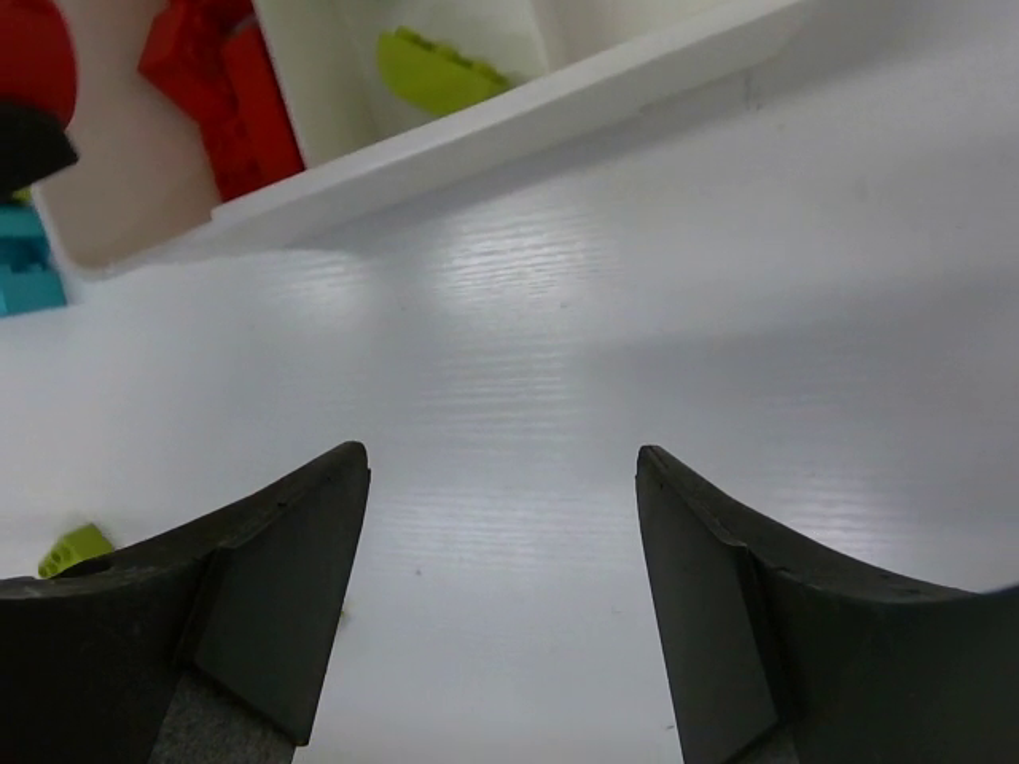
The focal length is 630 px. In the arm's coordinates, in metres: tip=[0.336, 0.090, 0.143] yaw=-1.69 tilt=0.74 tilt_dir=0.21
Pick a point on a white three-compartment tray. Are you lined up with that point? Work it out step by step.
White three-compartment tray: pixel (593, 62)
Spot straight below the gripper: (593, 371)
Offset right in the picture ≈ 0.015 m
Offset up in the picture ≈ 0.096 m
Picture right, in the arm's axes = (cos(yaw), sin(yaw)) = (cos(-1.69), sin(-1.69)) = (-0.119, -0.993)
Picture up, in the arm's axes = (-sin(yaw), cos(yaw)) = (0.993, -0.119)
Move = offset right * picture right + offset up * picture up = 0.015 * (-0.119, -0.993) + 0.096 * (0.993, -0.119) = (0.094, -0.026) m
Goal = tip + move = (0.336, 0.090) + (0.094, -0.026) = (0.430, 0.064) m
Distance to move = sqrt(0.094^2 + (-0.026)^2) = 0.098 m
Lined up (within 0.02 m)? 0.098 >= 0.02, so no
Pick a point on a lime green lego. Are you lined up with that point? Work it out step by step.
Lime green lego: pixel (425, 72)
Spot straight below the gripper: (593, 371)
Offset right in the picture ≈ -0.057 m
Offset up in the picture ≈ 0.114 m
Picture right, in the arm's axes = (cos(yaw), sin(yaw)) = (cos(-1.69), sin(-1.69)) = (-0.119, -0.993)
Picture up, in the arm's axes = (-sin(yaw), cos(yaw)) = (0.993, -0.119)
Move = offset right * picture right + offset up * picture up = -0.057 * (-0.119, -0.993) + 0.114 * (0.993, -0.119) = (0.120, 0.043) m
Goal = tip + move = (0.336, 0.090) + (0.120, 0.043) = (0.456, 0.133) m
Distance to move = sqrt(0.120^2 + 0.043^2) = 0.127 m
Lined up (within 0.02 m)? 0.127 >= 0.02, so no
